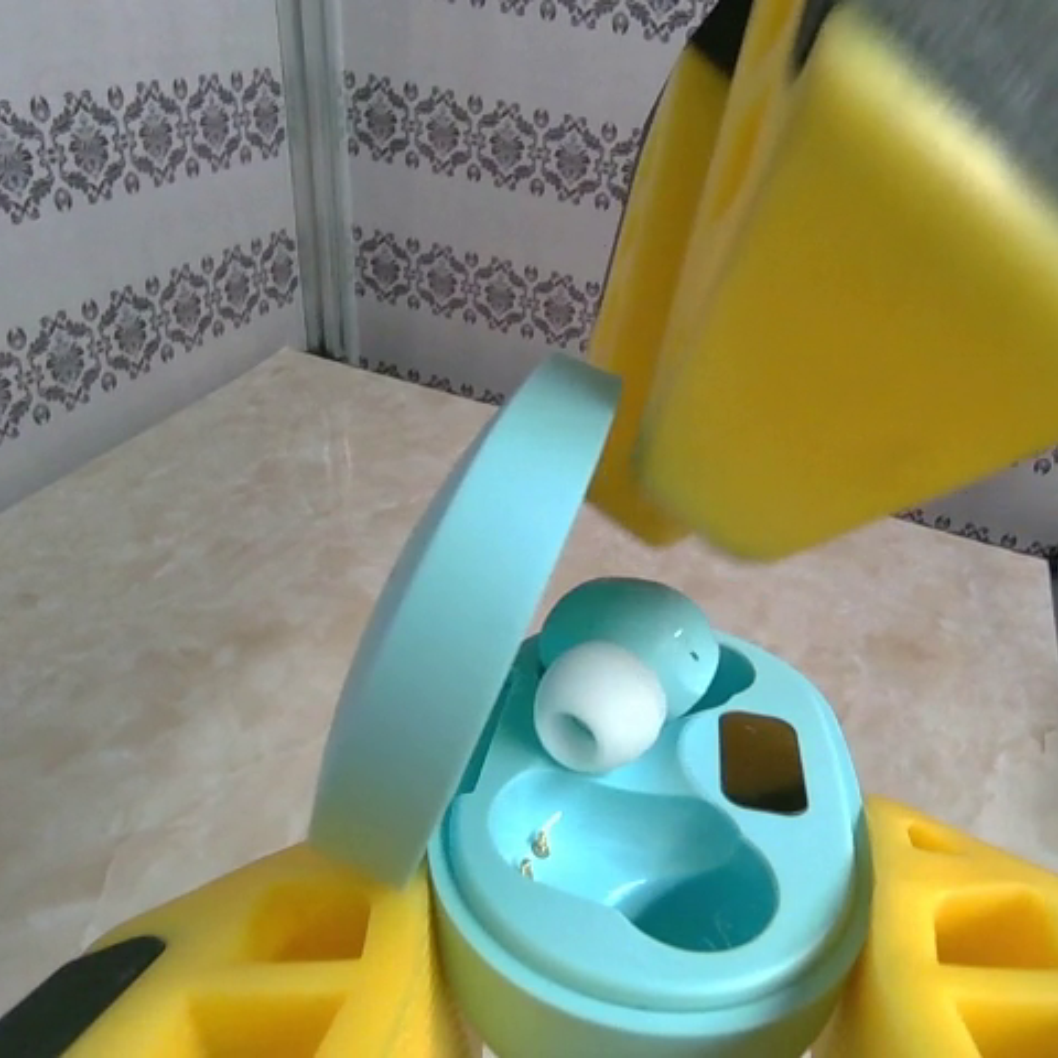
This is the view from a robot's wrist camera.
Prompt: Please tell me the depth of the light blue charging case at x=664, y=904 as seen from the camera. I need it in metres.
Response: 0.088

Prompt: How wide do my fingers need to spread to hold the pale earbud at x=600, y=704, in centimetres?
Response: 1.3

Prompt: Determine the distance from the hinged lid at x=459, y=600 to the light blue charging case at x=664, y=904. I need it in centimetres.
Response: 4.3

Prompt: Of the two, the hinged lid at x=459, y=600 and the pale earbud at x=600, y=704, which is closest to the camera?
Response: hinged lid

